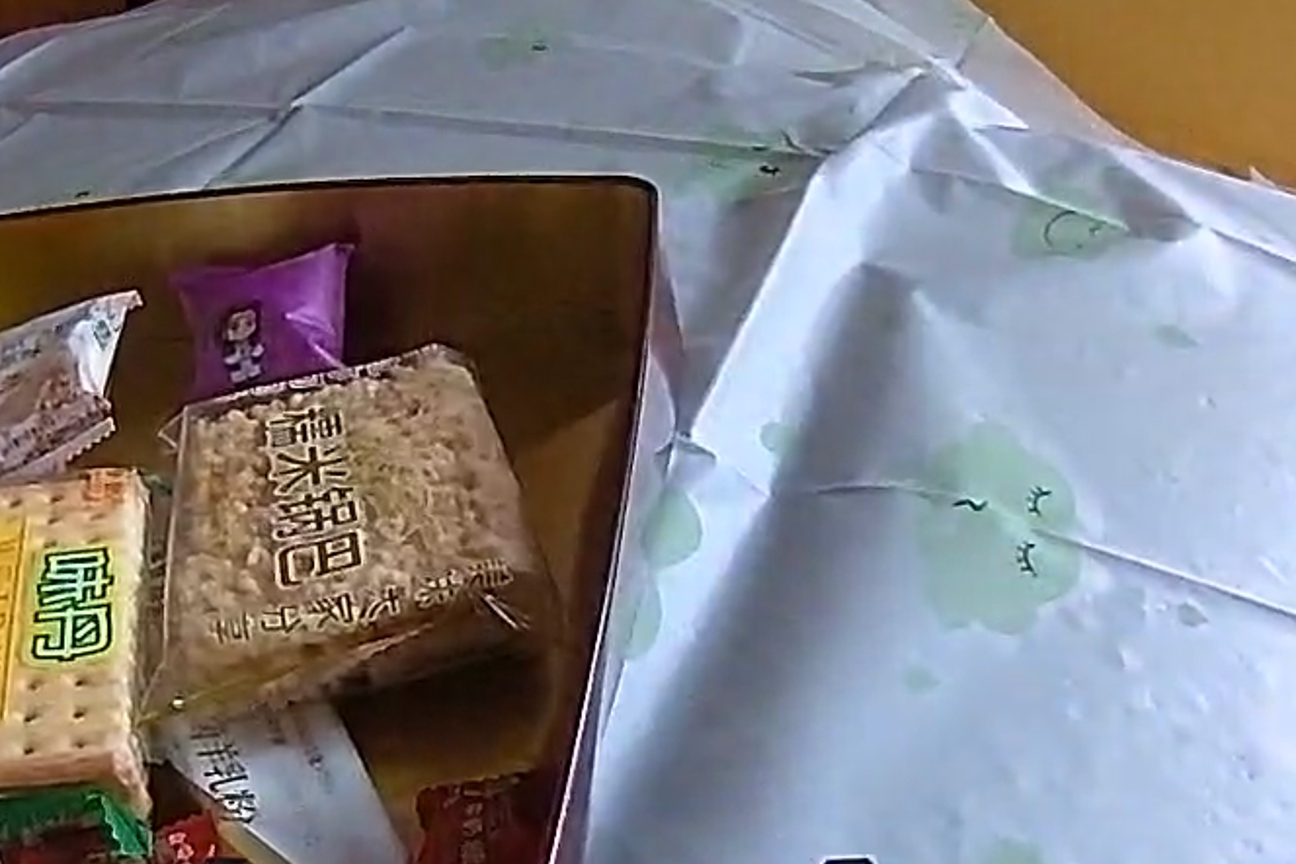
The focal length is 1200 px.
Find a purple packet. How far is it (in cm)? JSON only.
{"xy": [262, 322], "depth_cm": 31.5}
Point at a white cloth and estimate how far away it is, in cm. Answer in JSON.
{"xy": [1238, 586], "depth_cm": 25.7}
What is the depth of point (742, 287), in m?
0.349
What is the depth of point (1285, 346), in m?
0.323
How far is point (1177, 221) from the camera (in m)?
0.362
